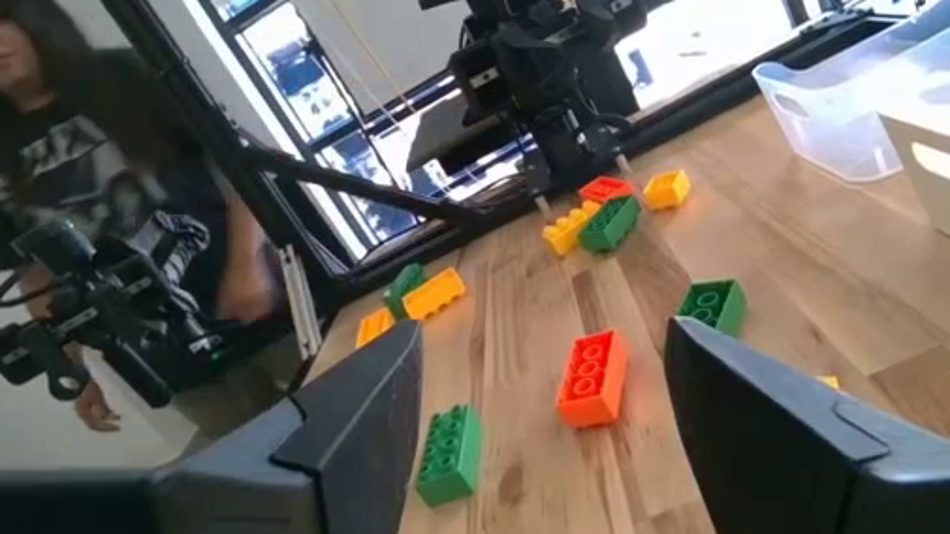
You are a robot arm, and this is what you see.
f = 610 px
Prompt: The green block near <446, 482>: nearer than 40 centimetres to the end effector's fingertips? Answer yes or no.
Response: Yes

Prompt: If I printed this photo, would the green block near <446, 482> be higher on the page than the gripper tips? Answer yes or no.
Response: No

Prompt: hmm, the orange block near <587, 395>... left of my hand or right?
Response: Right

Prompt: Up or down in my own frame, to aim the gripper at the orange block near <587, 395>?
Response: Down

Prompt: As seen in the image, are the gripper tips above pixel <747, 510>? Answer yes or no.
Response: Yes

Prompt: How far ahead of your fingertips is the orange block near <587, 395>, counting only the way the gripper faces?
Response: 21.2 centimetres

